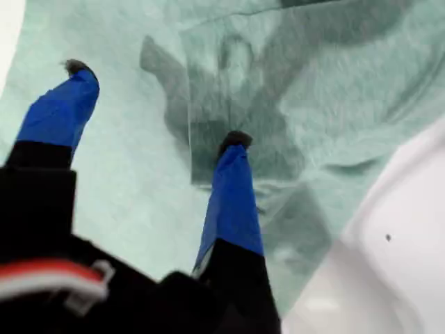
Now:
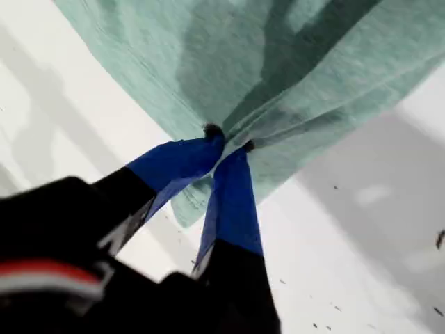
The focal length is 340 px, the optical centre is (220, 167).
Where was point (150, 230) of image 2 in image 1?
out of view
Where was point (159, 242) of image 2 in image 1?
out of view
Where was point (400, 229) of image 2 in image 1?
out of view
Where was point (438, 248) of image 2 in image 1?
out of view
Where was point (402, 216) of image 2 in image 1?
out of view
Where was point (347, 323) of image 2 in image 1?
out of view
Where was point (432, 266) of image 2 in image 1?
out of view
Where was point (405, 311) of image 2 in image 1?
out of view
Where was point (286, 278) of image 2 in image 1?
out of view
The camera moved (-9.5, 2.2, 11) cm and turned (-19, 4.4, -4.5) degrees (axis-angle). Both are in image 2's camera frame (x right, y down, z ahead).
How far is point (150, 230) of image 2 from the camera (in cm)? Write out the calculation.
In image 1: out of view, so can't triangulate
Depth by eye ≈ 26.3 cm
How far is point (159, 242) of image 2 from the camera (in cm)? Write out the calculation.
In image 1: out of view, so can't triangulate
Depth by eye ≈ 26.3 cm
